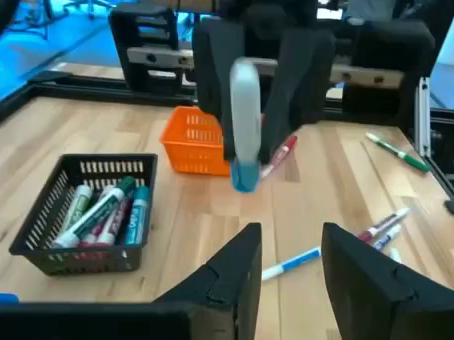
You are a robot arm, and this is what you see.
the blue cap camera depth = 156 mm.
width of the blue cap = 14 mm.
